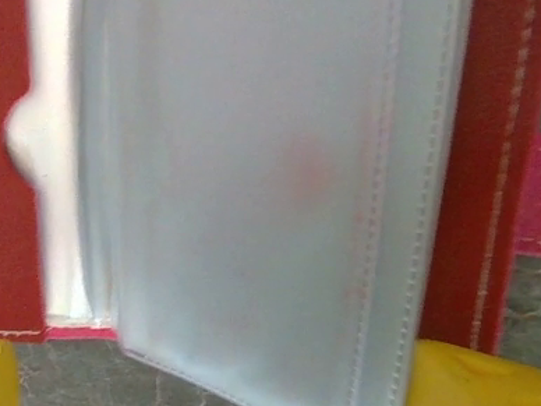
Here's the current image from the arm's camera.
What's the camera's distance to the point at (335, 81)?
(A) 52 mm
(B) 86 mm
B

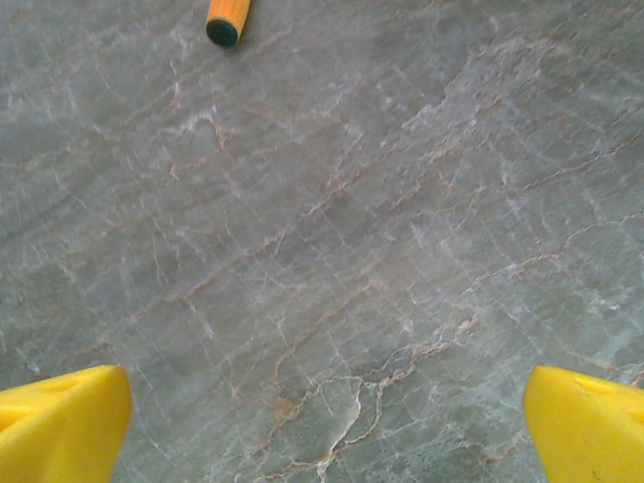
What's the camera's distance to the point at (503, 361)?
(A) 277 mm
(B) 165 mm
B

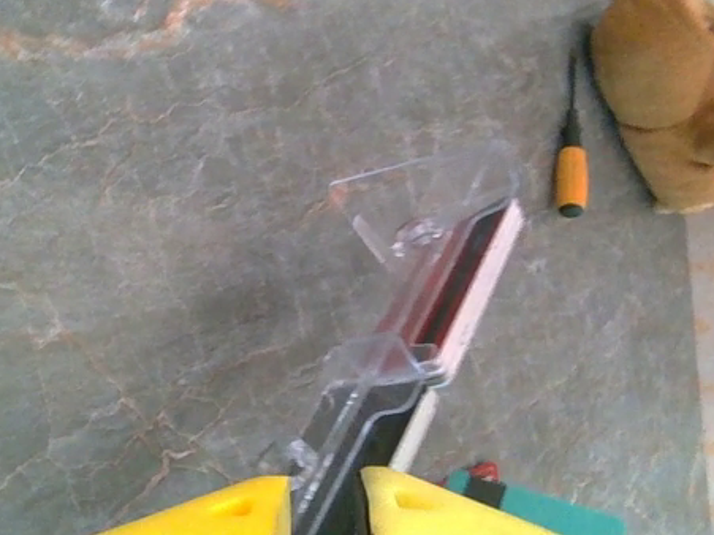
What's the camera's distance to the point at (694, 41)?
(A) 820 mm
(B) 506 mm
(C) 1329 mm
B

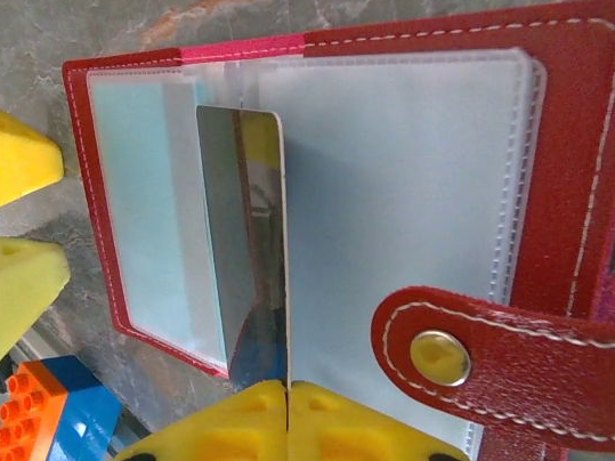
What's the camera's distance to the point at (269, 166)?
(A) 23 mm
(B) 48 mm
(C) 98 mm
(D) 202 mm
C

